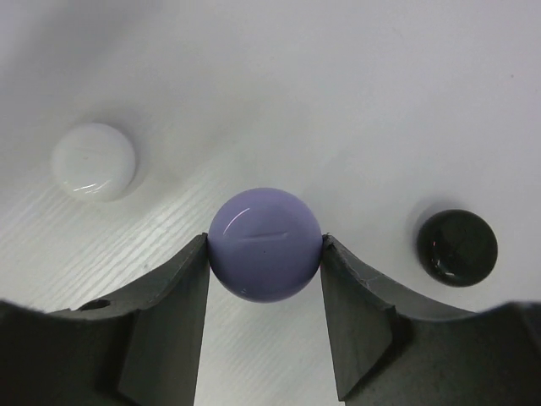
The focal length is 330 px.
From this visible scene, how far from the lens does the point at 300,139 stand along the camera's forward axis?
22.5 centimetres

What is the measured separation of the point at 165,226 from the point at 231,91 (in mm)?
101

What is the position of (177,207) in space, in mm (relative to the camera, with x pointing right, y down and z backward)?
(-61, 2, -216)

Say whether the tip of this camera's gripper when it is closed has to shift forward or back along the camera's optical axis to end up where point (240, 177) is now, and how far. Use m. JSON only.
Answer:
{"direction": "forward", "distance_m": 0.071}

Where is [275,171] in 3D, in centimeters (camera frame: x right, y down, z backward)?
(0.3, -2.2, -22.1)

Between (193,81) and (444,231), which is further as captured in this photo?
(193,81)

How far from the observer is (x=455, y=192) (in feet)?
0.736

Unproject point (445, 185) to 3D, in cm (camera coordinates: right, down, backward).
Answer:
(12.0, -1.3, -22.5)

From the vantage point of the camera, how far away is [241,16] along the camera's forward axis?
0.766ft

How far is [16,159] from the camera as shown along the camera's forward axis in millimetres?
216

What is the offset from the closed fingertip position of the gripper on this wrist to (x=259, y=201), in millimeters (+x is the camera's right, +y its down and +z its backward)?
(-2, -18, 16)

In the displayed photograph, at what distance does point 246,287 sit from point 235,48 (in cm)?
17.3

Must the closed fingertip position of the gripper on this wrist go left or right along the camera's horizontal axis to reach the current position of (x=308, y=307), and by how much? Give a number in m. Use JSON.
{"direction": "right", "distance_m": 0.026}

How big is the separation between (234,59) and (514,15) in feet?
0.684

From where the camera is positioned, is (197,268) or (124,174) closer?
(197,268)

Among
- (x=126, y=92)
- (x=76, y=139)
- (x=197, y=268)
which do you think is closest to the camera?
(x=197, y=268)

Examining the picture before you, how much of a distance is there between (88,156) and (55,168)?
0.068 feet

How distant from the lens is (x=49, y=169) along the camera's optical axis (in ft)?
0.708

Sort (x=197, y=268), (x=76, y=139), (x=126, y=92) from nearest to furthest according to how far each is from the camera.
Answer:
1. (x=197, y=268)
2. (x=76, y=139)
3. (x=126, y=92)

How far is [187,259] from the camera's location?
111mm

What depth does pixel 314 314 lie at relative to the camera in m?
0.212

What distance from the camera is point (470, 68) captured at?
0.235 meters

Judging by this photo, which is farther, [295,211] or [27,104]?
[27,104]

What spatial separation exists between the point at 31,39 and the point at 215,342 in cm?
24.0

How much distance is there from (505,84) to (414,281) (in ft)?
0.514

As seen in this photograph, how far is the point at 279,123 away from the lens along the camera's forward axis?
0.225 metres

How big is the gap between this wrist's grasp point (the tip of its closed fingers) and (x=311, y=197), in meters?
0.080
